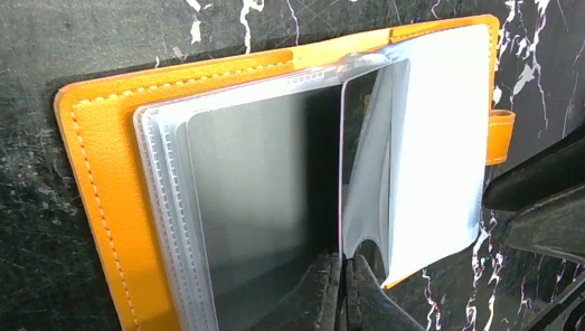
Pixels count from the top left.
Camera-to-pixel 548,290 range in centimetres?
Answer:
About 33.4 centimetres
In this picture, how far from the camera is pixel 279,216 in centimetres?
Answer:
About 14.4 centimetres
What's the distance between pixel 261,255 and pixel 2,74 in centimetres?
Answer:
About 7.7 centimetres
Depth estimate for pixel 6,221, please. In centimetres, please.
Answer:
About 10.8 centimetres
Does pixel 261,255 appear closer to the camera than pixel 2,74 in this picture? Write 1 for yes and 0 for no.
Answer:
0
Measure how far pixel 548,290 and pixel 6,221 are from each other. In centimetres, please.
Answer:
About 34.7 centimetres
